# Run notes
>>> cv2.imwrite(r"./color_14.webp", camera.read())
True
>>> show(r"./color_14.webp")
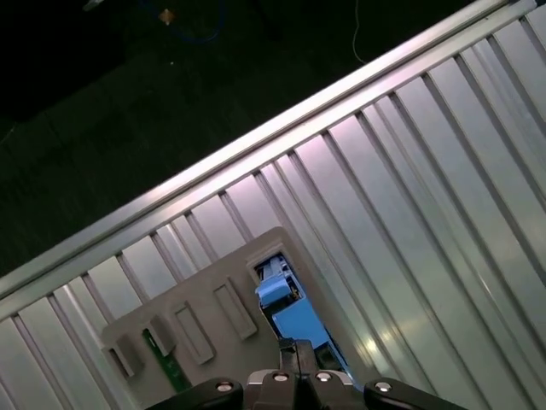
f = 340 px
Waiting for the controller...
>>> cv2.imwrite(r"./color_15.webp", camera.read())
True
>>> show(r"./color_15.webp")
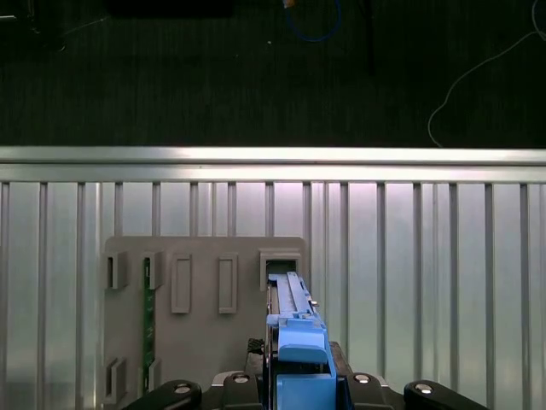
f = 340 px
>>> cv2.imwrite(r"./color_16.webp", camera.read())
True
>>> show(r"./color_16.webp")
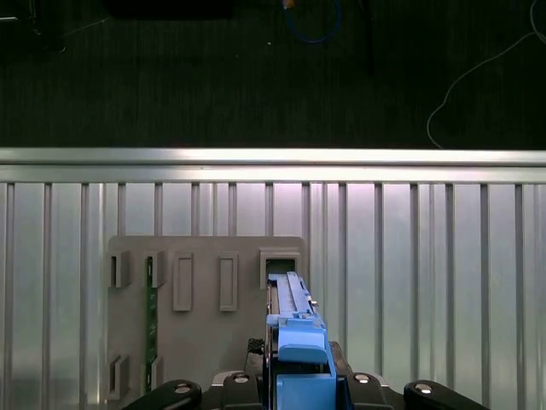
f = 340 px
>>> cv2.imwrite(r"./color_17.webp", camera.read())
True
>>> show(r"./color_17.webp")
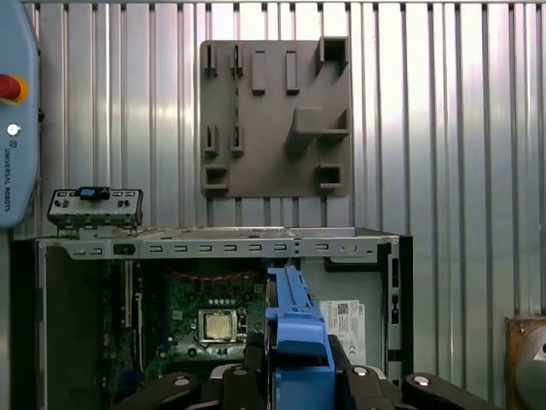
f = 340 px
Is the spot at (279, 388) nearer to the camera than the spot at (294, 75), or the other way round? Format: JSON {"result": "spot at (279, 388)"}
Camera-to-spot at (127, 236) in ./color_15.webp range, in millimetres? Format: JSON {"result_mm": 346}
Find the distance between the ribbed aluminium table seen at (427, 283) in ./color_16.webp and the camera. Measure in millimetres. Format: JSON {"result_mm": 369}
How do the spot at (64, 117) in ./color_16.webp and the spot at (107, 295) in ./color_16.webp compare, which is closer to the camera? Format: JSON {"result": "spot at (107, 295) in ./color_16.webp"}
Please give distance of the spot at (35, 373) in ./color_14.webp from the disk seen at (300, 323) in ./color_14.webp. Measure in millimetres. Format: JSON {"result_mm": 306}
